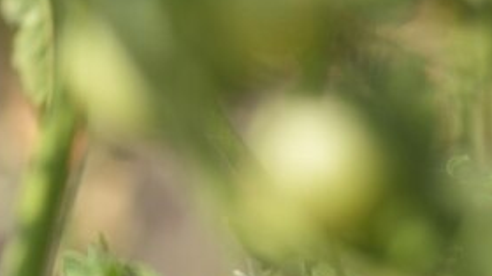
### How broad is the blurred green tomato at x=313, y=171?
A grasp on the blurred green tomato at x=313, y=171 requires a jaw opening of about 3.3 cm.

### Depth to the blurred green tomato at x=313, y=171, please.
Measured from the camera, the blurred green tomato at x=313, y=171 is 54.6 cm away.

